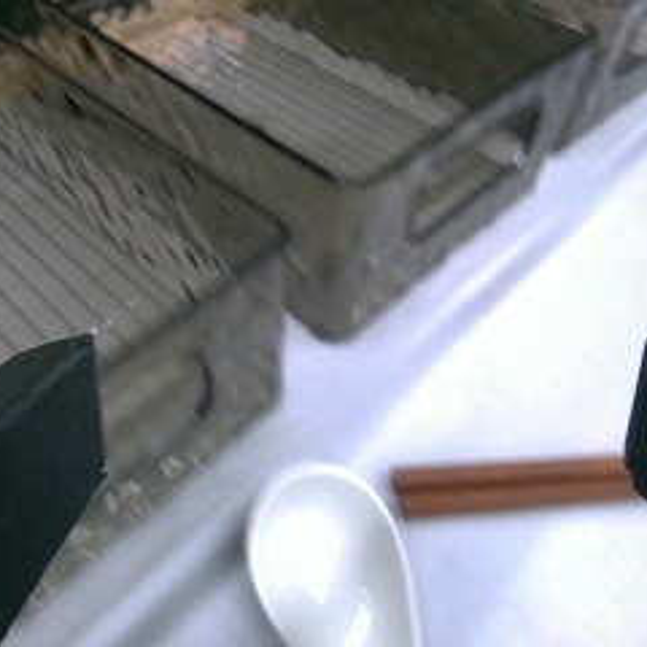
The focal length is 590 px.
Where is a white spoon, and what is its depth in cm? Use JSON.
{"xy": [330, 575], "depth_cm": 16.1}
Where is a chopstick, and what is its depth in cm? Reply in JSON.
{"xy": [481, 486], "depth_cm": 18.4}
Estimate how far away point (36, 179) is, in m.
0.277
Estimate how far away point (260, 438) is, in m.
0.199
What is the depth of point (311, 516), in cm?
16.6
